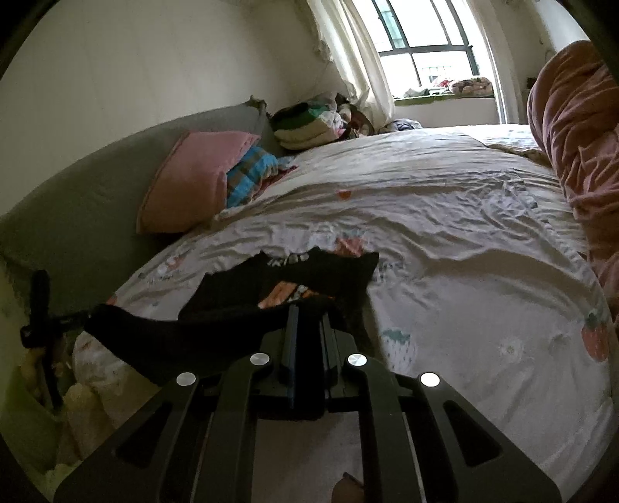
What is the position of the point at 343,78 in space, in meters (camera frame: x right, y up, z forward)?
(0.403, 1.962, 2.106)

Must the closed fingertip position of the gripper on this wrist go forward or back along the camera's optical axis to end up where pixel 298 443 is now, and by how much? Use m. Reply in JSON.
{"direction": "forward", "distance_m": 0.055}

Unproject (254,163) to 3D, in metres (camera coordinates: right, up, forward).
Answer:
(-0.241, 0.409, 1.001)

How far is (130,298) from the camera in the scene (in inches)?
23.71

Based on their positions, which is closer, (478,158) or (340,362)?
(340,362)

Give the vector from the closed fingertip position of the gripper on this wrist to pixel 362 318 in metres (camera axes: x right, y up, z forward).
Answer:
(0.072, -0.049, 0.174)

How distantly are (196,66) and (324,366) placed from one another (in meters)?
2.201

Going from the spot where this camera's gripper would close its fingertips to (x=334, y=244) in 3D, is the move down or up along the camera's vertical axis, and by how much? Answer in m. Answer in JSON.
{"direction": "up", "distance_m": 0.057}

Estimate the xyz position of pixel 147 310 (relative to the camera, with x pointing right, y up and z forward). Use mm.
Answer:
(-430, -153, 517)

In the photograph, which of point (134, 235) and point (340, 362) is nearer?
point (340, 362)

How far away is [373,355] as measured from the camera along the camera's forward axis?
0.820 ft

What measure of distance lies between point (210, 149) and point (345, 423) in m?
1.115

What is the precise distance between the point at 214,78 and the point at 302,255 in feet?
6.436

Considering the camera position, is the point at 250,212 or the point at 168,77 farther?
the point at 168,77

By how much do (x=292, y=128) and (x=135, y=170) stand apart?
130.0cm

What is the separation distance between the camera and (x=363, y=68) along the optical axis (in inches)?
73.74

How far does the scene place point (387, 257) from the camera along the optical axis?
405mm

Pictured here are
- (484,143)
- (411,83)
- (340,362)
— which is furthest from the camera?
(411,83)

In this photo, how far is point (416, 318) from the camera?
278 mm

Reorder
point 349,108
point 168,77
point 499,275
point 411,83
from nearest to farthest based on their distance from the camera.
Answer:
point 499,275, point 168,77, point 349,108, point 411,83

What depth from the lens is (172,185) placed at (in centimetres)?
84.1

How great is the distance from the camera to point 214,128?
4.290ft

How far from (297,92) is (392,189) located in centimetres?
254.3

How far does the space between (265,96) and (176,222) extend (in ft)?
6.457

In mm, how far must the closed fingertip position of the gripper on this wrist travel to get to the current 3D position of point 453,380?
184

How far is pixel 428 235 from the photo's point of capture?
0.399 meters

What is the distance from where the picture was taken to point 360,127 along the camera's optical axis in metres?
2.032
